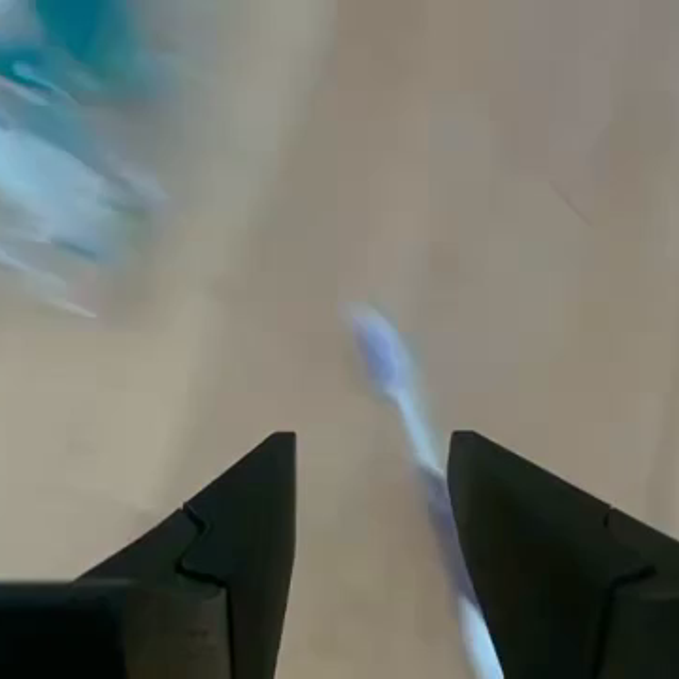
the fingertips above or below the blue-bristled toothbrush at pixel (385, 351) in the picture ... below
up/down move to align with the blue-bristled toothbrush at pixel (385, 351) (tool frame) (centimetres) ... 3 down
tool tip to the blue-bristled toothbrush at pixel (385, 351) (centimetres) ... 15
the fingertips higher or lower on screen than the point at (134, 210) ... lower
